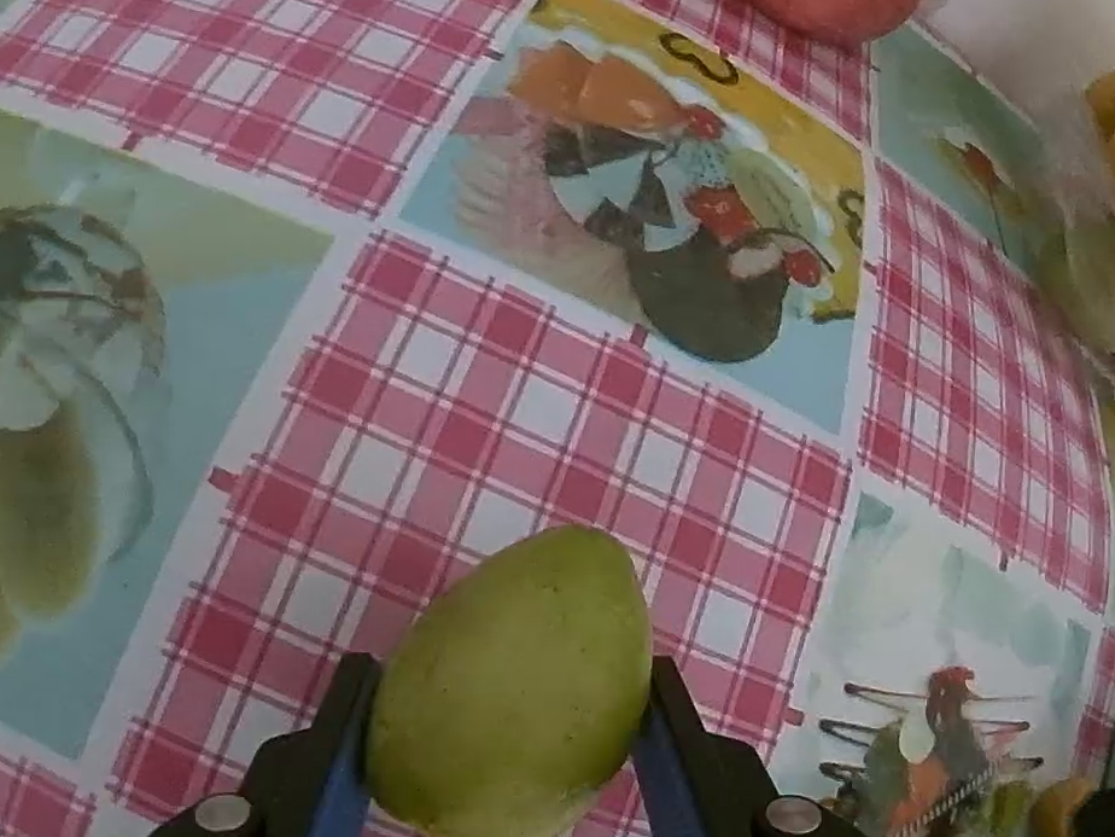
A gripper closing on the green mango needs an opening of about 35 mm.
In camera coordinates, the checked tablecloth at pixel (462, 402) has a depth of 145 mm.
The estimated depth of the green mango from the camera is 93 mm.
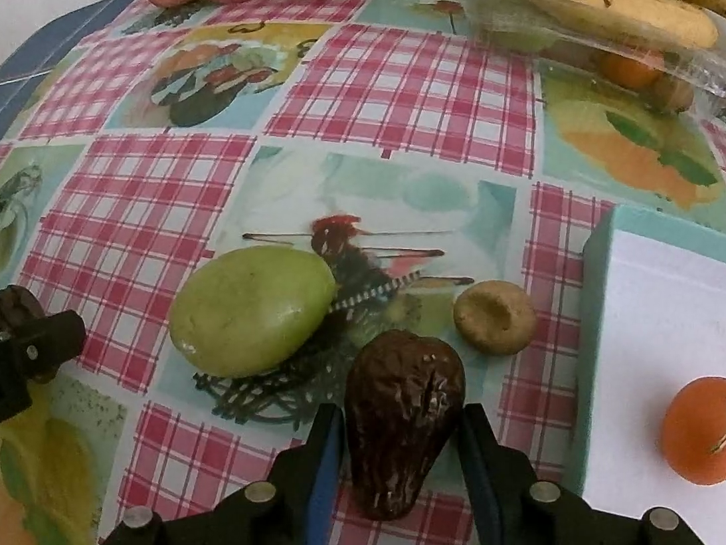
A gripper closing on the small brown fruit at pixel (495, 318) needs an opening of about 24 mm.
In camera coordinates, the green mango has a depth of 109 mm.
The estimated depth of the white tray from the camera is 137 mm.
